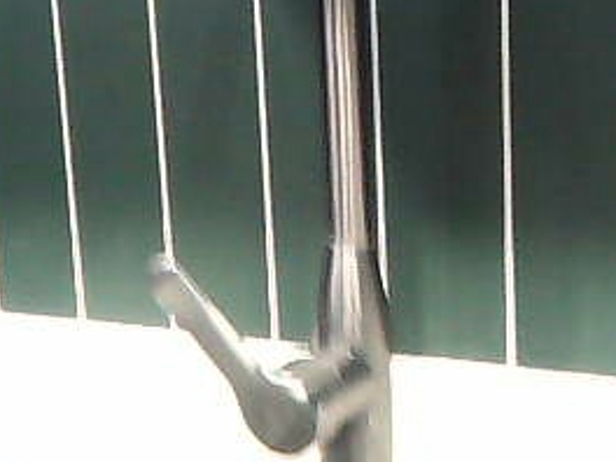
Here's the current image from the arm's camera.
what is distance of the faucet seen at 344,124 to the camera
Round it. I'd estimate 52 centimetres.
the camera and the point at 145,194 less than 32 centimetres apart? No.
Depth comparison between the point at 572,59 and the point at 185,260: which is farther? It's the point at 185,260.
